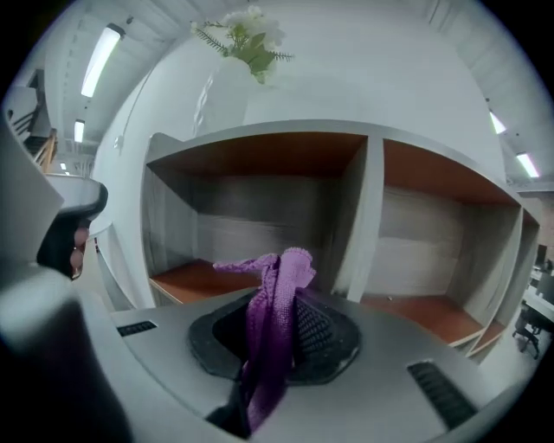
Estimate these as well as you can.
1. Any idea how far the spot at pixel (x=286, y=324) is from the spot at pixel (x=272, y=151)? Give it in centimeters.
Roughly 15.7 centimeters
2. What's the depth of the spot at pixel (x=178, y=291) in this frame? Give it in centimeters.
Roughly 16.7 centimeters
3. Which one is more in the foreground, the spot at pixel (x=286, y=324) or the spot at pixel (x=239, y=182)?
The spot at pixel (x=286, y=324)
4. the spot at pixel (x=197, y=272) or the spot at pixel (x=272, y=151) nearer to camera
The spot at pixel (x=272, y=151)
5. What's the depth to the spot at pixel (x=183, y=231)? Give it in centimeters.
Roughly 24.6 centimeters
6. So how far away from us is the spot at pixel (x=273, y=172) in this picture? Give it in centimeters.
Roughly 21.0 centimeters
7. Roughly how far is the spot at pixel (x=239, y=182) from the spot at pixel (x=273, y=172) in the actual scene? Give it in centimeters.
Roughly 8.1 centimeters
